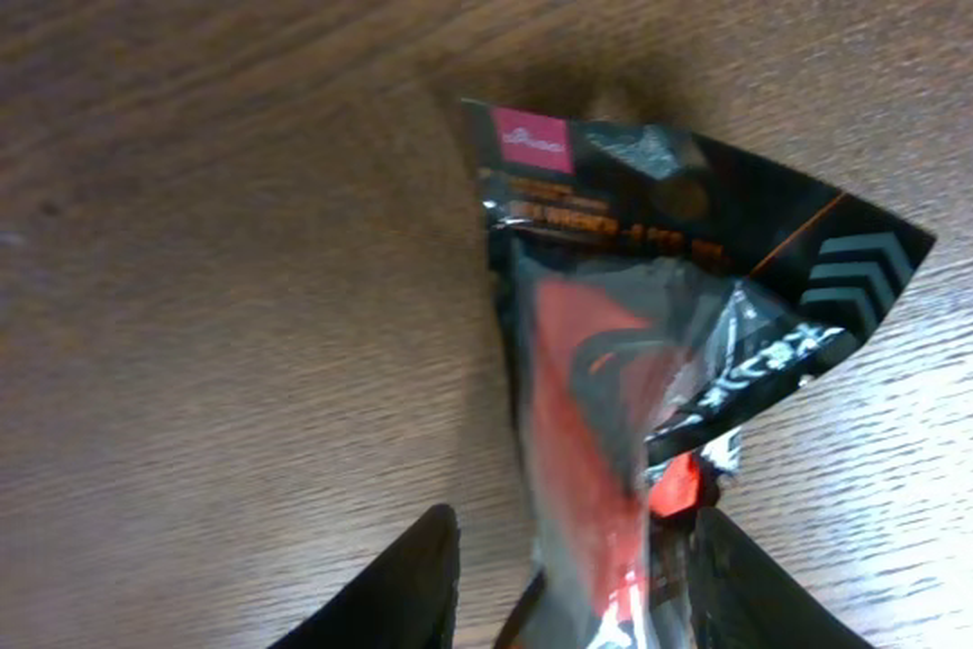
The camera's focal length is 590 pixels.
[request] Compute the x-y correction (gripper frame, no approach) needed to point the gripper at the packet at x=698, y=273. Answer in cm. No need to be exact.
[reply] right 2 cm / up 3 cm
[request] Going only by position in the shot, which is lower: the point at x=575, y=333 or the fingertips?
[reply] the fingertips
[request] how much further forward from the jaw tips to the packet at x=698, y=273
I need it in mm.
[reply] 31 mm
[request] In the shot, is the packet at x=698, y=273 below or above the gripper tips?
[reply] above
